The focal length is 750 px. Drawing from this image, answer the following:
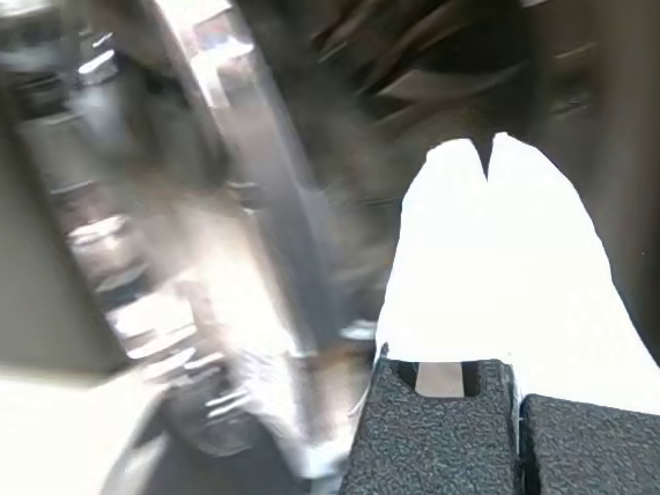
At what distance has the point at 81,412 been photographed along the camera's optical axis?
118.3cm

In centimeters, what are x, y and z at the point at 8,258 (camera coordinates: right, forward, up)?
(-42.6, 106.9, -1.2)

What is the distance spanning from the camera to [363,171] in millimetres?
737

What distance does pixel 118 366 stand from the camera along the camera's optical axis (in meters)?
1.192

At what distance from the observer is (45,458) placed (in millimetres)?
1127

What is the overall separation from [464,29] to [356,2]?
0.303 ft

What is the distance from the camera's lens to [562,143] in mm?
626

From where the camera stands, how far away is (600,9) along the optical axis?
1.754 ft

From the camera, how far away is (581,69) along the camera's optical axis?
1.888 feet

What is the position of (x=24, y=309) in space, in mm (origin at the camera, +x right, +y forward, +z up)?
(-432, 1145, -86)

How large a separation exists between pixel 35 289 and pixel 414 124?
2.190 ft

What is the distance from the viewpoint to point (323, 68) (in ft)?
2.182

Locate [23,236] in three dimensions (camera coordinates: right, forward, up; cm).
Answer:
(-39.2, 102.8, 1.7)

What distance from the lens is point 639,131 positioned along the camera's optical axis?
598 millimetres
